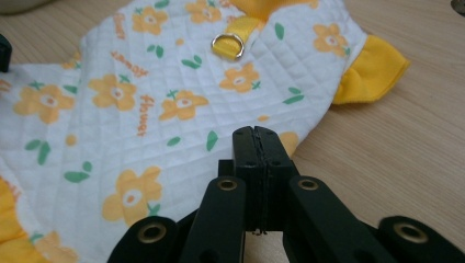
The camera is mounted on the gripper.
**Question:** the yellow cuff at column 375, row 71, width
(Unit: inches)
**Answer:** Maybe 1.2 in.

